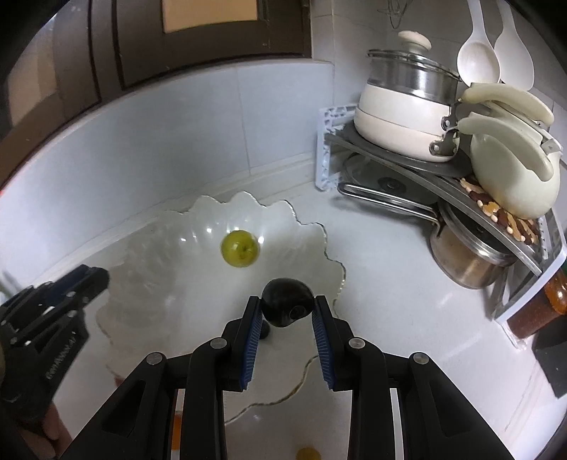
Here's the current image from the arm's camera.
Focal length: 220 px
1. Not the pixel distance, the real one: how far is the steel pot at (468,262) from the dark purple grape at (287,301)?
27.3cm
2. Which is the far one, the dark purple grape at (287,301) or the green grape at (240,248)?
the green grape
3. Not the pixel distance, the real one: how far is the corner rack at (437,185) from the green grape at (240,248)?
25.6cm
